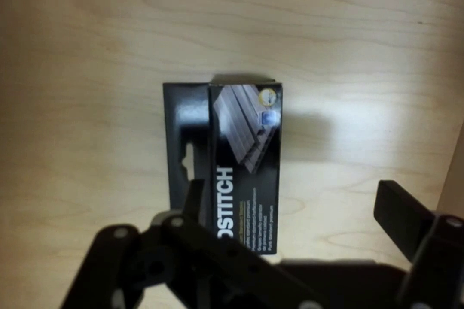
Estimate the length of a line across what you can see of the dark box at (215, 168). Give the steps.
True size ≈ 7.4 cm
Opposite edges: (168, 169), (278, 167)
Size in pixels = √((278 − 168)² + (169 − 167)²) = 110 px
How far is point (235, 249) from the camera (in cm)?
9.2
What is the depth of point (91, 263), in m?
0.09
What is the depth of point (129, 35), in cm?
19.3
